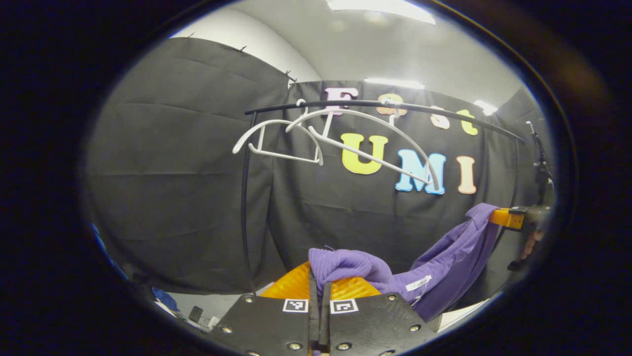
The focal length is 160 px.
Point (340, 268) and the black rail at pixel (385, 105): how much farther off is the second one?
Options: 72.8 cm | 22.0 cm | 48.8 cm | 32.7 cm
22.0 cm
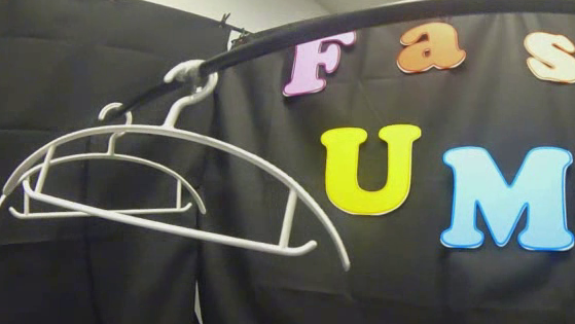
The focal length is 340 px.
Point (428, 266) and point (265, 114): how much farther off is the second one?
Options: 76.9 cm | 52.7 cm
52.7 cm
